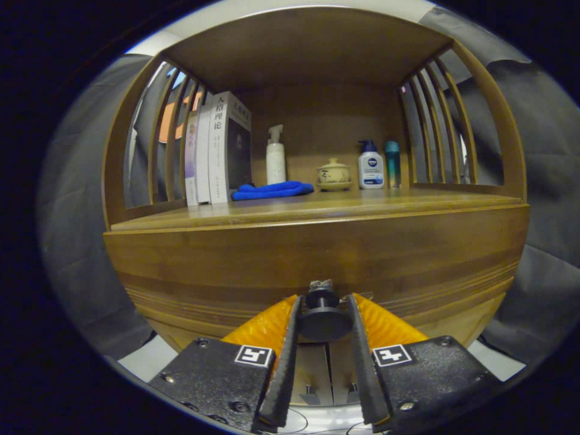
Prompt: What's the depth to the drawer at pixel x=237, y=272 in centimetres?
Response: 14.2

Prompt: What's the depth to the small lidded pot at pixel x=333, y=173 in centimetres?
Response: 39.1

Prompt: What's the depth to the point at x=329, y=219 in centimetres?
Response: 13.1

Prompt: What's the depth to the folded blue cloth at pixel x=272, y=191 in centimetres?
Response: 34.7

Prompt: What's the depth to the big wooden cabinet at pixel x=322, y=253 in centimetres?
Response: 13.2

